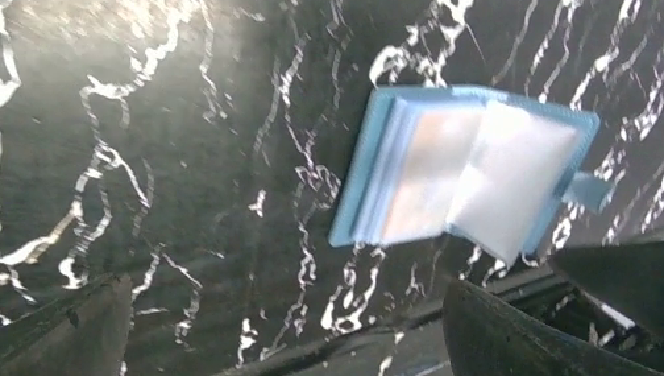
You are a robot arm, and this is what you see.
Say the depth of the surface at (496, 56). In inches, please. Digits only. 13.7
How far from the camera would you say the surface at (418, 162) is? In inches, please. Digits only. 13.3
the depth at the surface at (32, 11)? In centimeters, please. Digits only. 19.6
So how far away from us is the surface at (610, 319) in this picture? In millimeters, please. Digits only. 568
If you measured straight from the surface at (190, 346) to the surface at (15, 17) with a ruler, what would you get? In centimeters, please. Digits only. 21.2
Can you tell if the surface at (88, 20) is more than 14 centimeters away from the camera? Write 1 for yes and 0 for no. 1
